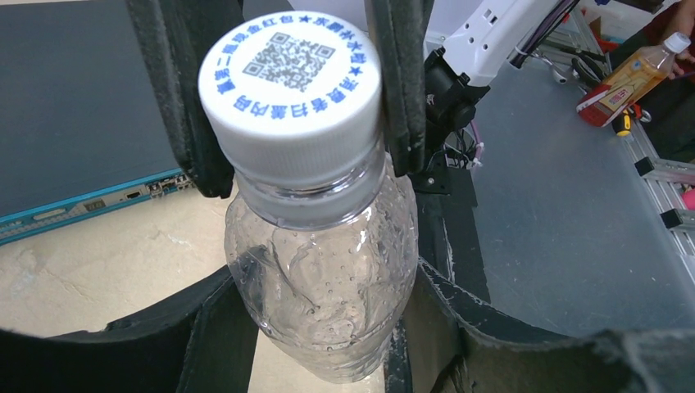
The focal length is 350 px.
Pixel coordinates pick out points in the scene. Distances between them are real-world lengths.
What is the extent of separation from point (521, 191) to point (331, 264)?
22.22 inches

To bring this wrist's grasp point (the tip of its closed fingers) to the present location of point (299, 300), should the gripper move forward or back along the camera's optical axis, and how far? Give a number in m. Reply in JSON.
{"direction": "back", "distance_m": 0.060}

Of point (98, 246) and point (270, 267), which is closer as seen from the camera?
point (270, 267)

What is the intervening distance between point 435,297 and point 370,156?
0.154 feet

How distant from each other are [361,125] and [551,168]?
2.200ft

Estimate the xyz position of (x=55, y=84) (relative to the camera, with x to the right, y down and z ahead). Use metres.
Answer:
(-0.330, -0.126, 0.389)

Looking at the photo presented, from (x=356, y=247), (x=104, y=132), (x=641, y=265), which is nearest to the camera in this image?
(x=356, y=247)

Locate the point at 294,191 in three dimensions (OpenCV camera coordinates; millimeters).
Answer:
(-10, -1, 64)

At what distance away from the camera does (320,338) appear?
0.312 feet

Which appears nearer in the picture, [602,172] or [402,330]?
[402,330]

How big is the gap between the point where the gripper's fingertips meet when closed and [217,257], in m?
0.284

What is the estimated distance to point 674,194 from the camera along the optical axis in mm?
691

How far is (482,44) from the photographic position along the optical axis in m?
0.388

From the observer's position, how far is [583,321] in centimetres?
48.4

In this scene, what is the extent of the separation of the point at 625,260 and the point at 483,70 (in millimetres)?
416

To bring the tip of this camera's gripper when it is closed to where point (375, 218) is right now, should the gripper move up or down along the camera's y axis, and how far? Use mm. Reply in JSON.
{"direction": "up", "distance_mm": 20}

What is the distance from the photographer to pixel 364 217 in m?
0.081

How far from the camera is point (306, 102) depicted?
0.052 metres

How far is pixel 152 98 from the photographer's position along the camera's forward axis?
416mm

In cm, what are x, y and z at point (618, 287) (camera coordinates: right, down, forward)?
(40.6, 13.7, 53.3)

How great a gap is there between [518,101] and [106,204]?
2.288 feet

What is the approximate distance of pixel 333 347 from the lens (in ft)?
0.323

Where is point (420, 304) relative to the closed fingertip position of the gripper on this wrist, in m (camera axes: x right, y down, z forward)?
(0.027, 0.006, -0.048)

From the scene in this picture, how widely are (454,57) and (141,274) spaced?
0.419 meters

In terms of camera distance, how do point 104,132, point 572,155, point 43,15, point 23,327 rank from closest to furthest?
point 23,327, point 104,132, point 43,15, point 572,155

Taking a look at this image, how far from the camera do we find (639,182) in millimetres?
681

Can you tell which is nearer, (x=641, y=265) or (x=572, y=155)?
(x=641, y=265)
